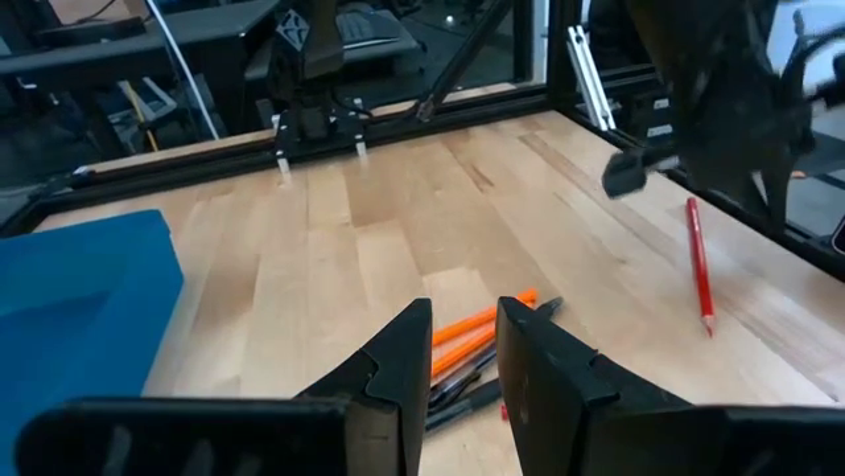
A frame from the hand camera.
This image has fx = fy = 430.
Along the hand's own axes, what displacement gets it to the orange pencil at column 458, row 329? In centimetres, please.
right 1.2, then down 10.3, then forward 16.3
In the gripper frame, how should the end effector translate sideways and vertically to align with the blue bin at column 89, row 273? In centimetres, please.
left 31.5, then down 10.1
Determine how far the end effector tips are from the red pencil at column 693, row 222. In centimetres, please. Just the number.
34.1
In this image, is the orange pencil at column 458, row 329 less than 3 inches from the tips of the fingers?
no
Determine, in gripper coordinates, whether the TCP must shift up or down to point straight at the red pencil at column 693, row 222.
down
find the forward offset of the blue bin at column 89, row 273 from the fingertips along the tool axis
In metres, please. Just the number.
0.251
